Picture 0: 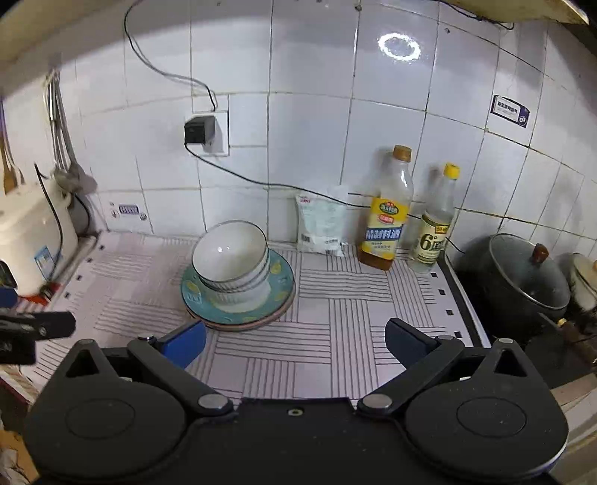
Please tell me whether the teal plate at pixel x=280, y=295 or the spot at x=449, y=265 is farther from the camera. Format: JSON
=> {"estimate": "spot at x=449, y=265"}
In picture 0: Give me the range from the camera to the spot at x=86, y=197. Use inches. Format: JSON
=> {"estimate_in": 23.1}
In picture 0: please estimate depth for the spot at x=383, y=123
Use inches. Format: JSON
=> {"estimate_in": 18.4}
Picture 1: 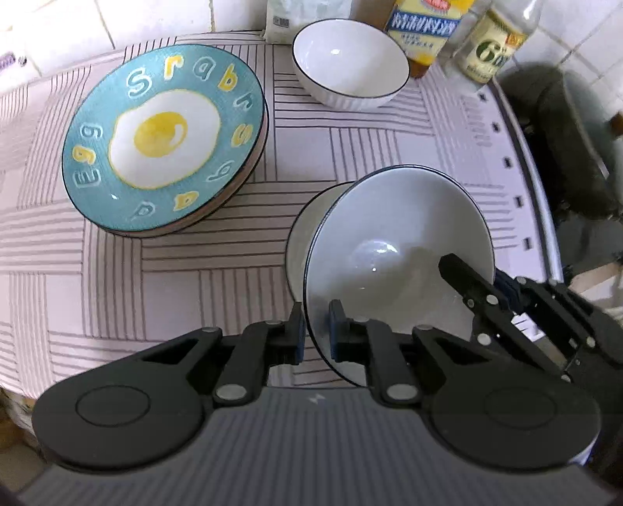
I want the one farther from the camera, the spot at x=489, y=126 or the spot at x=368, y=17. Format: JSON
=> {"estimate": "spot at x=489, y=126"}
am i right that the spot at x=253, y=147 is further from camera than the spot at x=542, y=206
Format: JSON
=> {"estimate": false}
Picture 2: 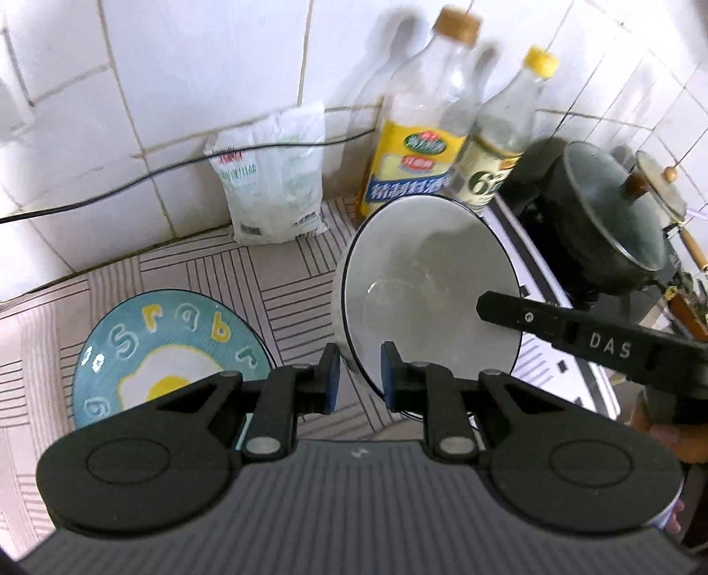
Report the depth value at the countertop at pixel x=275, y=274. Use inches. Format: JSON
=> {"estimate_in": 13.6}
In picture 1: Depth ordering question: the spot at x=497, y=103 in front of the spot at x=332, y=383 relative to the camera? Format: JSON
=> {"estimate": false}
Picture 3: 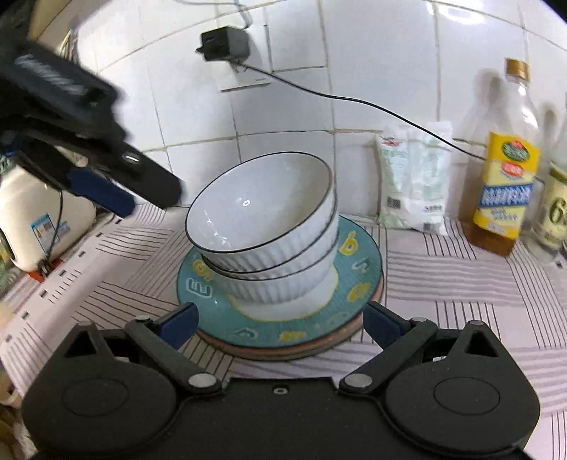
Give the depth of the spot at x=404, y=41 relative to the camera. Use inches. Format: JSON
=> {"estimate_in": 9.3}
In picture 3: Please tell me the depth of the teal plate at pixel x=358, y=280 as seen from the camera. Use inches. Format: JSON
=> {"estimate_in": 9.6}
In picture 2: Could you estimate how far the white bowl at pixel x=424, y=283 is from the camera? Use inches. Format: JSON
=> {"estimate_in": 7.8}
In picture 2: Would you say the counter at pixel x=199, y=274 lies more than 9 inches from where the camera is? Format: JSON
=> {"estimate": true}
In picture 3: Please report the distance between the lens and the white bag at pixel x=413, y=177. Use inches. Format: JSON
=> {"estimate_in": 11.7}
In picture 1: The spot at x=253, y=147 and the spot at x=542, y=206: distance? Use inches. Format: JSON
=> {"estimate_in": 15.5}
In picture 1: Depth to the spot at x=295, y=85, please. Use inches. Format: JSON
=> {"estimate_in": 11.0}
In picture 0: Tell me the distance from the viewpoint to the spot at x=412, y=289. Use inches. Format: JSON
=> {"estimate_in": 20.5}
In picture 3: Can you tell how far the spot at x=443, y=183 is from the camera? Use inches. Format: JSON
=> {"estimate_in": 11.4}
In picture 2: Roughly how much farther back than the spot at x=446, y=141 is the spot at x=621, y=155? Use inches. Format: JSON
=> {"estimate_in": 13.3}
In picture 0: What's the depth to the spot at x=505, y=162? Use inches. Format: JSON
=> {"estimate_in": 18.2}
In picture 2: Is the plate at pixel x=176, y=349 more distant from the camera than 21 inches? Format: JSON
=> {"estimate": false}
